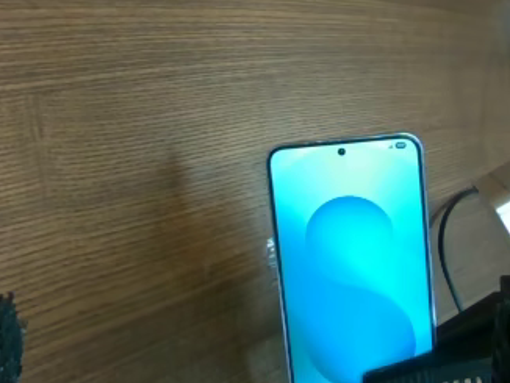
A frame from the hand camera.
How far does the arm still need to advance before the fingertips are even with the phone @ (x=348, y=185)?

Approximately 10.0 cm.

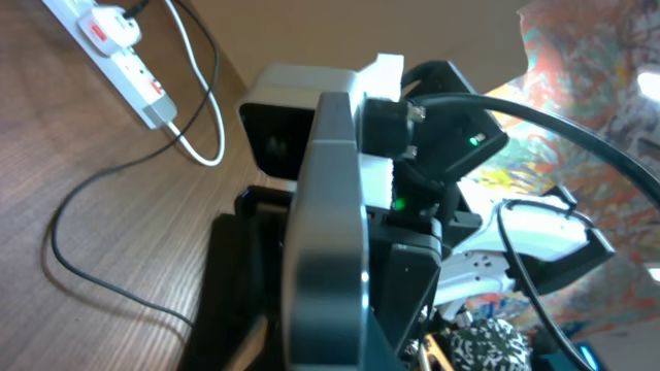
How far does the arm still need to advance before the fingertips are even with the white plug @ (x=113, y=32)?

Approximately 35.7 cm.

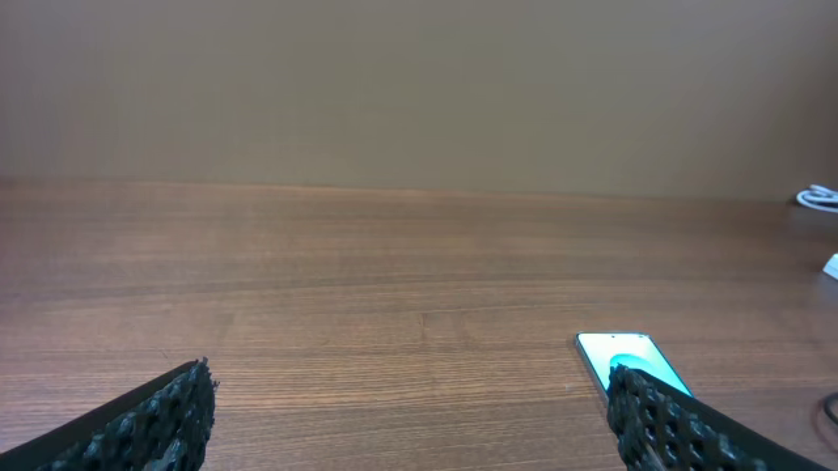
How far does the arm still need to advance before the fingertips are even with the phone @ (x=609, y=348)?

Approximately 20.9 cm.

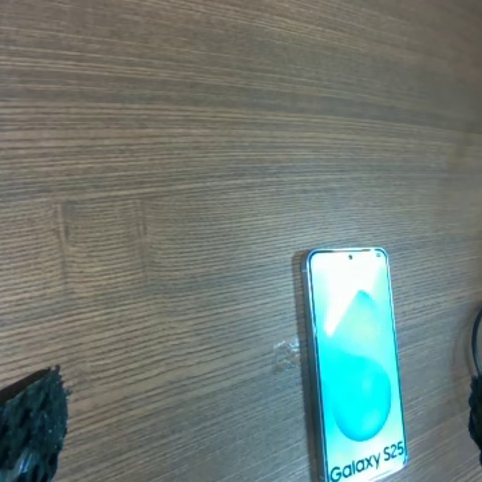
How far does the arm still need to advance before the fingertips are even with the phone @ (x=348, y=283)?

Approximately 16.7 cm.

